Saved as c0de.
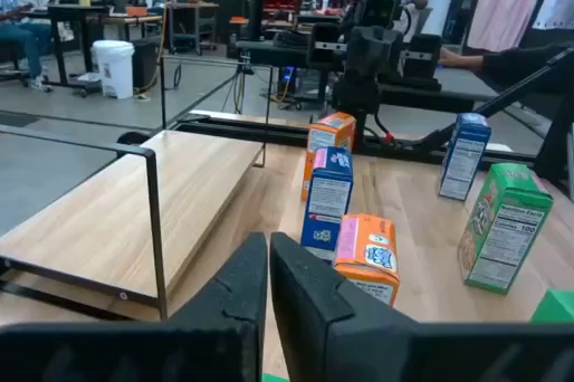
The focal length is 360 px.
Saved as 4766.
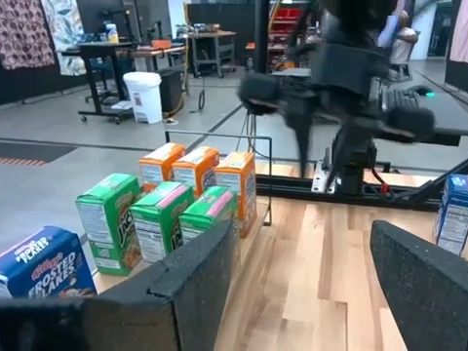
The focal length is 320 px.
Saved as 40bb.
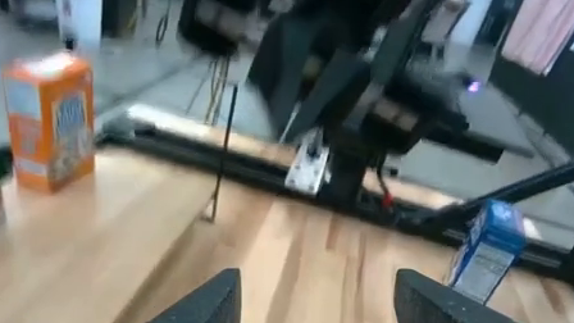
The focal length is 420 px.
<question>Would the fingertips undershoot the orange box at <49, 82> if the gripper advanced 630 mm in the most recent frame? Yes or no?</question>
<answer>no</answer>
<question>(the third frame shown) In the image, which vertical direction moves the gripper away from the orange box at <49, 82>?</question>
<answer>down</answer>
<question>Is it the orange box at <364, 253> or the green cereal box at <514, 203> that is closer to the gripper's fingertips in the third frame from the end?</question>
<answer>the orange box</answer>
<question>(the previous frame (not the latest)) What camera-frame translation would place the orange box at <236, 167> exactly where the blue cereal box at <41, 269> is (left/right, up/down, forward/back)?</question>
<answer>161 mm to the left / 102 mm down / 175 mm back</answer>
